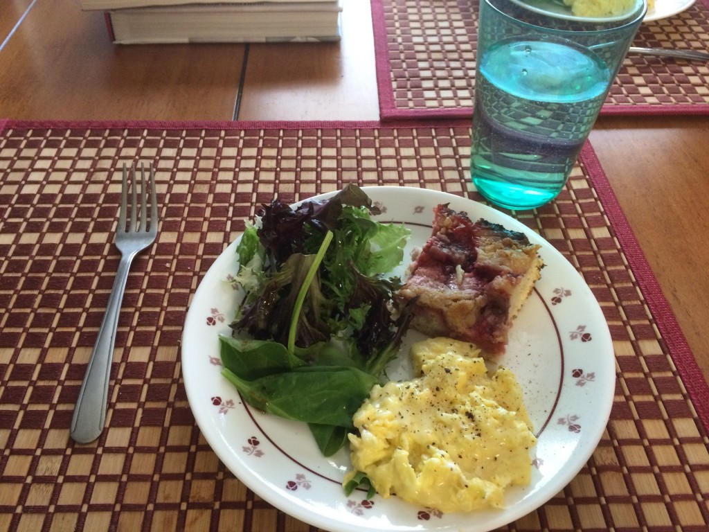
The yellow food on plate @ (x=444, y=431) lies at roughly 41 centimetres from the camera.
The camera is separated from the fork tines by 55 centimetres.
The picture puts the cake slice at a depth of 47 centimetres.
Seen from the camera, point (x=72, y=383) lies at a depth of 47 centimetres.
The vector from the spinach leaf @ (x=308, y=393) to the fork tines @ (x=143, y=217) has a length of 19 centimetres.
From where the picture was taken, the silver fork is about 47 centimetres away.
